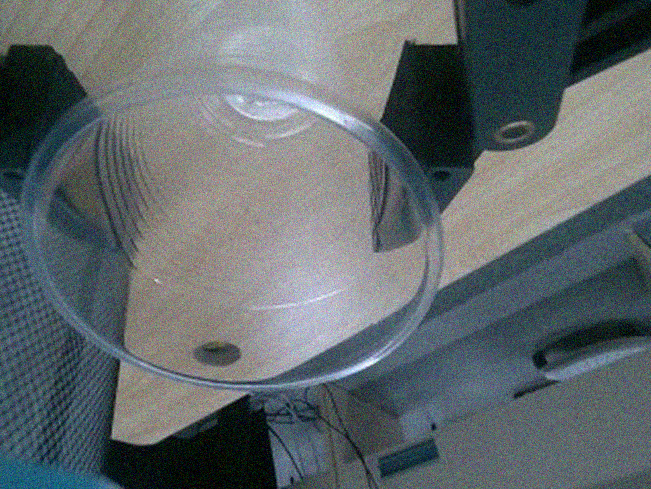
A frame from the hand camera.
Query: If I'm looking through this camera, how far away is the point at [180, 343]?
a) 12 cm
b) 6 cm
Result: a
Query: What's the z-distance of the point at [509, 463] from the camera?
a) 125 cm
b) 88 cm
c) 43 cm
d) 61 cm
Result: a
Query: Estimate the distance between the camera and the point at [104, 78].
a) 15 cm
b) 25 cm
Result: b
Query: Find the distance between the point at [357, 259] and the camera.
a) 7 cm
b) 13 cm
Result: b
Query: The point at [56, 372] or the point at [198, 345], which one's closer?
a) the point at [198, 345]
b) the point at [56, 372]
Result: a
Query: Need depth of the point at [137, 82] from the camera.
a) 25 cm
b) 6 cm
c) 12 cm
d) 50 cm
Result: b
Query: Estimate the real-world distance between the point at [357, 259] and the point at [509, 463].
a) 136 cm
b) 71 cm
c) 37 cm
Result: a
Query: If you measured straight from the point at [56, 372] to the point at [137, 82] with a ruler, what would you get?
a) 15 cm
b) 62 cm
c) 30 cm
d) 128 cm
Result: a
